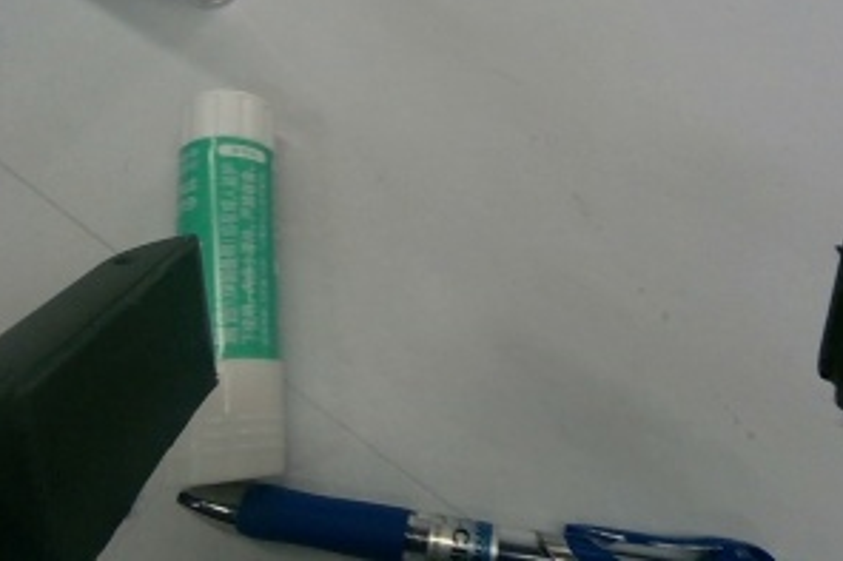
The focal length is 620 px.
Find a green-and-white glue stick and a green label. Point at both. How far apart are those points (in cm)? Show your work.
Green-and-white glue stick: at (234, 439), depth ≈ 13.7 cm
Green label: at (226, 186), depth ≈ 15.2 cm
Difference across the image ≈ 5.8 cm
Depth difference = 15.2 - 13.7 = 1.5 cm
Straight-line distance = √(difference across the image² + depth difference²) = √(5.8² + 1.5²) = 6.0 cm
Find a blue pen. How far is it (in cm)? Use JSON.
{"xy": [354, 528], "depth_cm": 13.9}
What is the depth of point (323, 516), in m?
0.140
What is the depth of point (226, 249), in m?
0.147
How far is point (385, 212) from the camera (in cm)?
17.6
